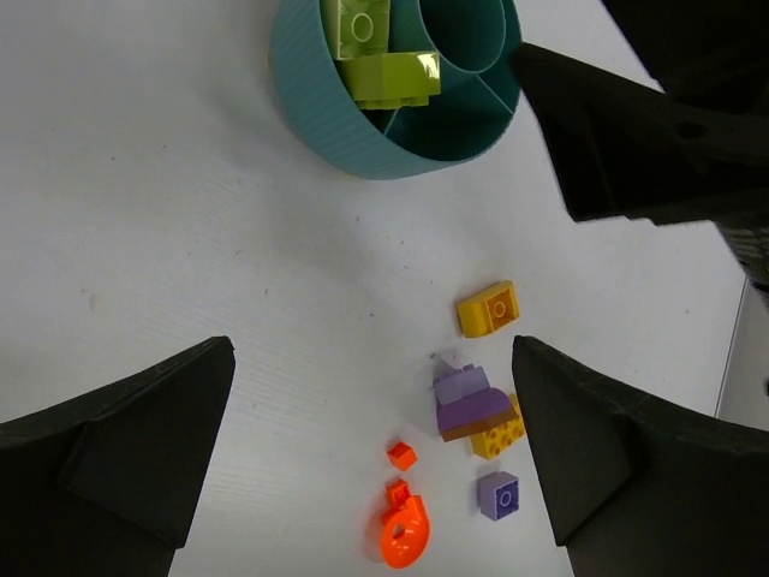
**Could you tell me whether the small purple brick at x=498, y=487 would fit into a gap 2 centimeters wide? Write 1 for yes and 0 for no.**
0

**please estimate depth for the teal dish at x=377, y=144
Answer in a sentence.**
From the lens, the teal dish at x=377, y=144 is about 25.8 centimeters away.

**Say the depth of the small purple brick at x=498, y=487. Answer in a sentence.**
The z-distance from the camera to the small purple brick at x=498, y=487 is 42.1 centimeters.

